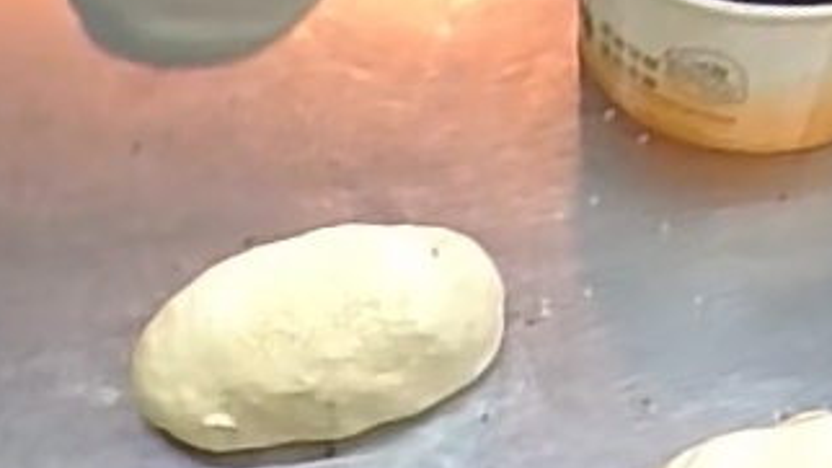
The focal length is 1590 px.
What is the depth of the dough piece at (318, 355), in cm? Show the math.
Edge pixels: (131, 388), (505, 288)
Actual size ≈ 11.0 cm
Apparent size = √((505 - 131)² + (388 - 288)²) = 387 px
Depth = focal length · actual size / apparent size = 1590 · 11.0 / 387 = 45.2 cm
